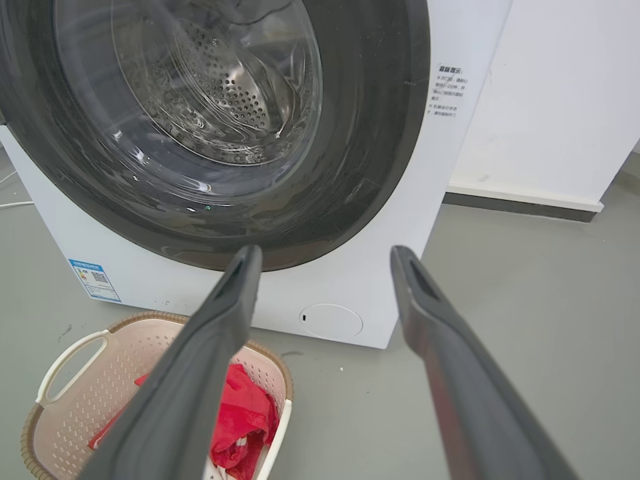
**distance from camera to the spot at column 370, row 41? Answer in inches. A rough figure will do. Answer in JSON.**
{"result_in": 11}

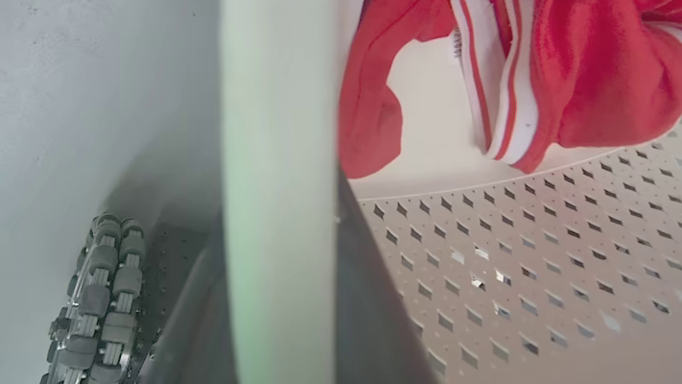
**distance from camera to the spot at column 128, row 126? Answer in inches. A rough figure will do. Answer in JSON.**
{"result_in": 16}

